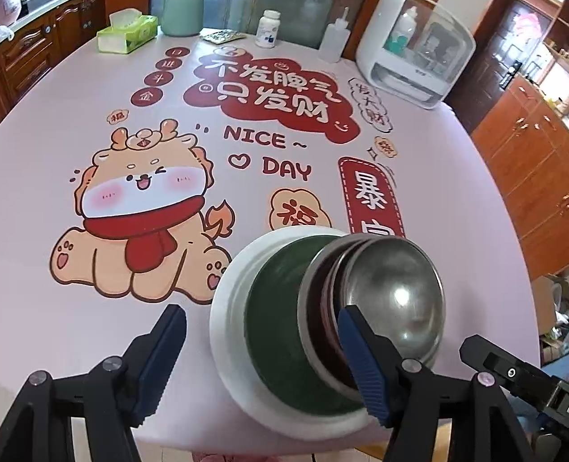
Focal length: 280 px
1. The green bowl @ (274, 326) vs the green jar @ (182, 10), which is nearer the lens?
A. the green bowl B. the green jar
A
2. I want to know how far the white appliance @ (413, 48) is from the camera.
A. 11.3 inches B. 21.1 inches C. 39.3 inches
B
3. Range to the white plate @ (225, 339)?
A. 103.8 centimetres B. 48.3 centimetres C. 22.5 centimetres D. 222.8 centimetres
C
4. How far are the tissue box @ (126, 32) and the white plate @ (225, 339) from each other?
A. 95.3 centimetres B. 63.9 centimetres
B
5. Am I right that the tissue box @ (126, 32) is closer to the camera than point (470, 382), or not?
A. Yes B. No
B
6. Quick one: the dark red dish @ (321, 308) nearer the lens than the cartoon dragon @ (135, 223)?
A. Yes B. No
A
